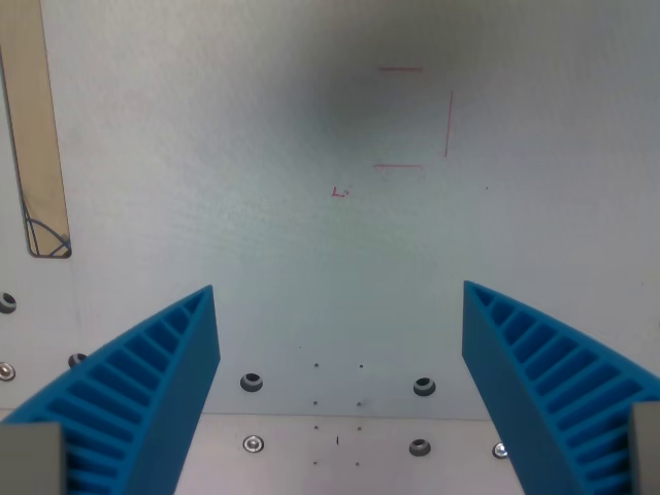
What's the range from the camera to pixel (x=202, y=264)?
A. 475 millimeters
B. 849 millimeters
A.
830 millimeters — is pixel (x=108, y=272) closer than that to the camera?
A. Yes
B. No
A.
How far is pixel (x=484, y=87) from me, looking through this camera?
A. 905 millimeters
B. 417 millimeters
B.
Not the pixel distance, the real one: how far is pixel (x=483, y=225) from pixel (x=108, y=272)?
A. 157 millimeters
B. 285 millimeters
B.
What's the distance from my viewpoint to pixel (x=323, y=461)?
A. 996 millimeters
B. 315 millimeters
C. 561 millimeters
C.
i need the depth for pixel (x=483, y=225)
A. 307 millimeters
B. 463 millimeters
B.
